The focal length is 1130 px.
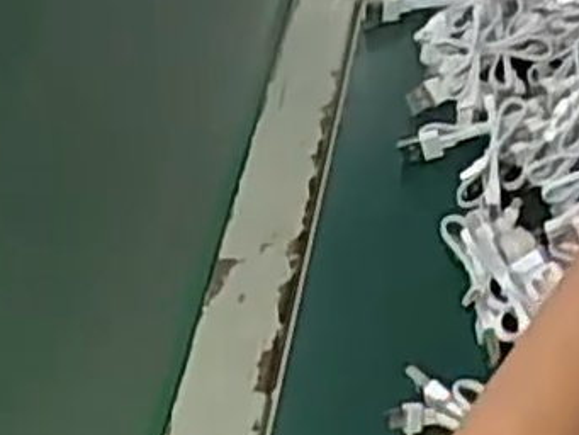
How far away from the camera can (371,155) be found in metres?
0.575

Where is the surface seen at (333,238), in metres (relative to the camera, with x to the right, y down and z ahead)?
(0.021, 0.010, 0.536)

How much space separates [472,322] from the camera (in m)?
0.481

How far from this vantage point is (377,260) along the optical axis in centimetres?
52.4

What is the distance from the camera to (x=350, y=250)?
53.0 centimetres

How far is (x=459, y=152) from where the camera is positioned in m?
0.561

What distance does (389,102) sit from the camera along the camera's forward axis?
1.973 feet

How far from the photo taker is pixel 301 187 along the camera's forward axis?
569 millimetres

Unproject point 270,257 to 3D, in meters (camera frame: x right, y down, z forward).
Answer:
(-0.009, 0.019, 0.534)

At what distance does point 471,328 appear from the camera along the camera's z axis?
0.483 meters

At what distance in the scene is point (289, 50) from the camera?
25.28 inches

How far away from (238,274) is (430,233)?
0.299 feet

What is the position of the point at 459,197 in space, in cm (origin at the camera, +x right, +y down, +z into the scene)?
(8.1, -0.9, 54.3)
